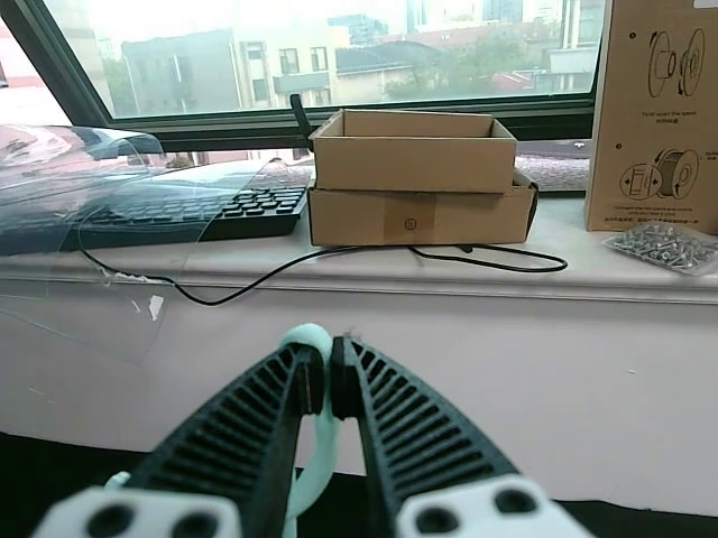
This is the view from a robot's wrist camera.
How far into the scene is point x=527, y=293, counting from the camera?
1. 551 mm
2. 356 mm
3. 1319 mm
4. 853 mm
2.
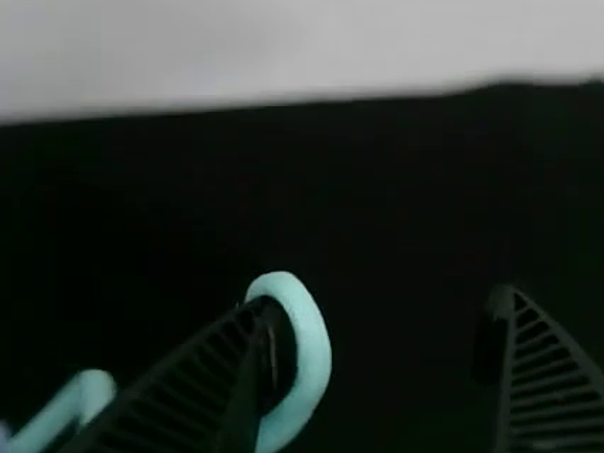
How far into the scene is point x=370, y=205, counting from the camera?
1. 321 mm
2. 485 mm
1.
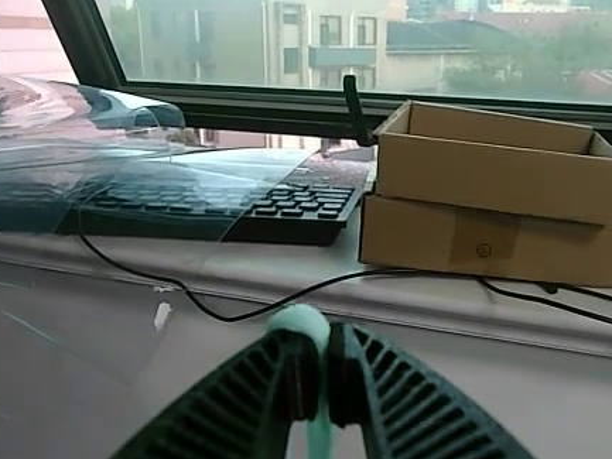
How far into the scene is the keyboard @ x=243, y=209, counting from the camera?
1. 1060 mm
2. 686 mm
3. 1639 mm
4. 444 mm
4.
